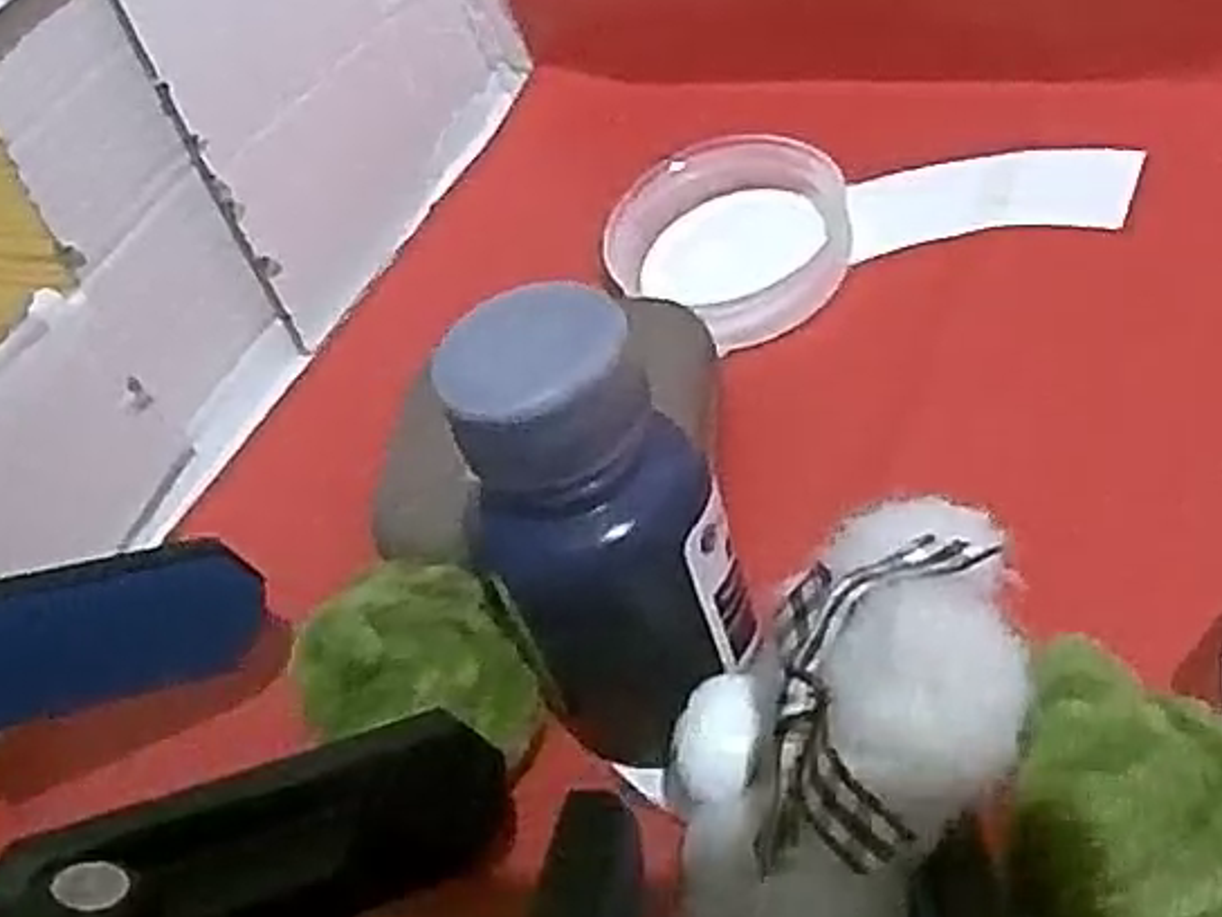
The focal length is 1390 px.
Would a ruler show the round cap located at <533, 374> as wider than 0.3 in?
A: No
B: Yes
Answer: B
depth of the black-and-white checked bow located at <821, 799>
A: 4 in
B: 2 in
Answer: A
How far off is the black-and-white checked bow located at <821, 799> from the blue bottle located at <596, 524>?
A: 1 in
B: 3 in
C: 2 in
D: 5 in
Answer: C
